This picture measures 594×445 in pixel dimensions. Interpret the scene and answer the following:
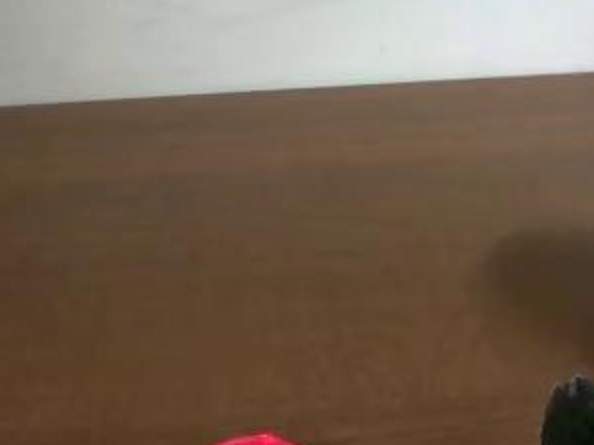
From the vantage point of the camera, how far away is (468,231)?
423mm

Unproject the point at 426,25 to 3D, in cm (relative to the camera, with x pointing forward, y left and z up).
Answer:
(60.2, -11.9, 18.4)

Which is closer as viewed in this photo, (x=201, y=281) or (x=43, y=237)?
(x=201, y=281)

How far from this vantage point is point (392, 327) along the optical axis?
353 millimetres

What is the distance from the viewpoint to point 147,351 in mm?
339

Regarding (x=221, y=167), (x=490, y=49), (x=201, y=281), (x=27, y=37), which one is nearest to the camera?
(x=201, y=281)

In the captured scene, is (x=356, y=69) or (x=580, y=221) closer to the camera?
(x=580, y=221)

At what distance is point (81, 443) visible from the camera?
291mm

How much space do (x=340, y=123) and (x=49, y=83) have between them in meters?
0.278

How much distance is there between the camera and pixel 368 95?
60.5 cm

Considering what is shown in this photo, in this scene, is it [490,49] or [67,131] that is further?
[490,49]

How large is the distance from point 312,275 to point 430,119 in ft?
0.772

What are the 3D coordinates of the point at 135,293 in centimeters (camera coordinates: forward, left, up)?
(37.6, 9.4, -4.1)

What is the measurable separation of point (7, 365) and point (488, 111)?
431mm

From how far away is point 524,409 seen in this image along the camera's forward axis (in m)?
0.308

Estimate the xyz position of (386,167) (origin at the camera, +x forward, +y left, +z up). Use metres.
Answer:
(0.493, -0.066, 0.042)

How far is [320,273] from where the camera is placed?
389 millimetres

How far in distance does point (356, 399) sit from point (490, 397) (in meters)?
0.062

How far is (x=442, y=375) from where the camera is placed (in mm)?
325

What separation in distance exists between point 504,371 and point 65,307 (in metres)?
0.236

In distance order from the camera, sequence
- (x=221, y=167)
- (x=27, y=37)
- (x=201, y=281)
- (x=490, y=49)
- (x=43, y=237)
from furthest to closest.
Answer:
(x=490, y=49)
(x=27, y=37)
(x=221, y=167)
(x=43, y=237)
(x=201, y=281)

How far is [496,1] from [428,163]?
0.666 ft

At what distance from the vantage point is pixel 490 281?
1.258 ft
